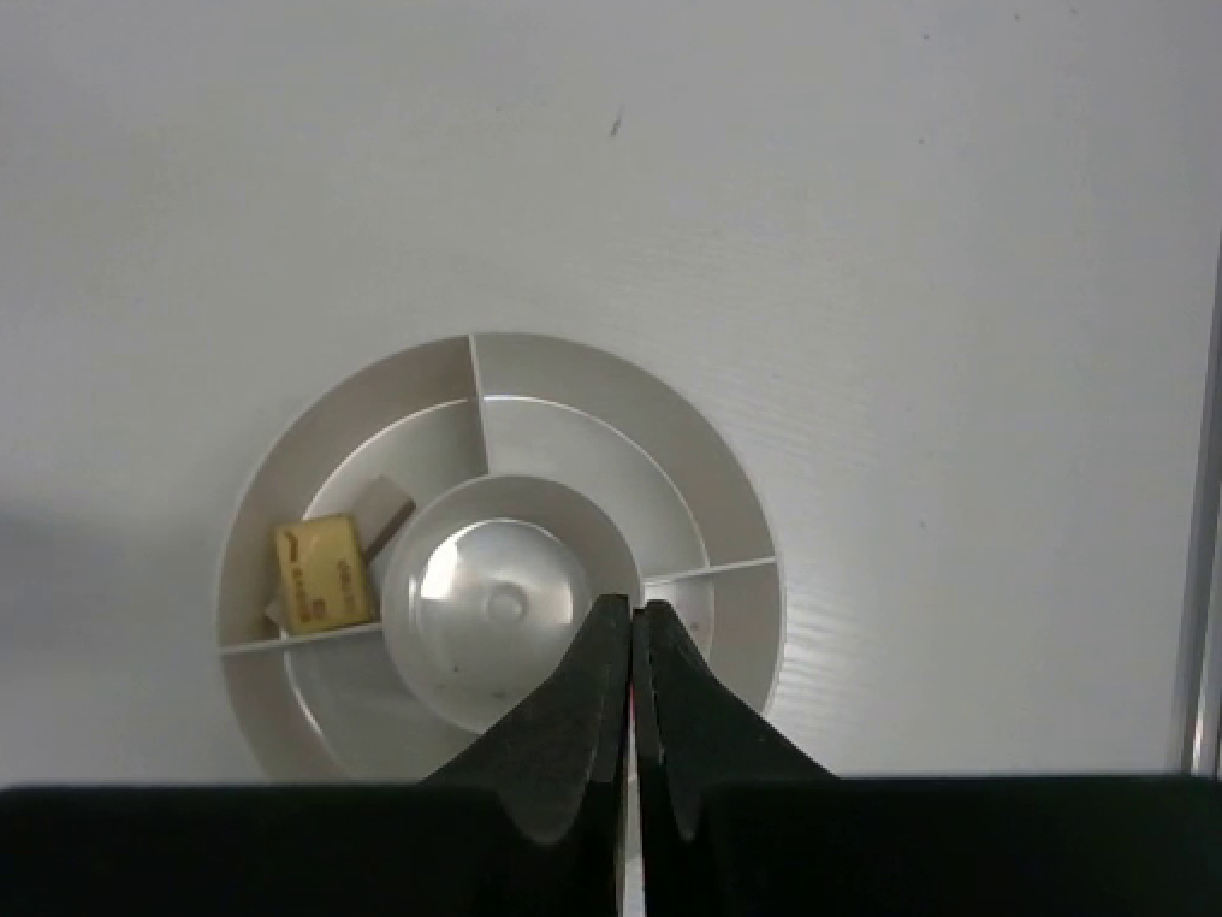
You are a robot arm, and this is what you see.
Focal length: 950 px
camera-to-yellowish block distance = 10 inches.
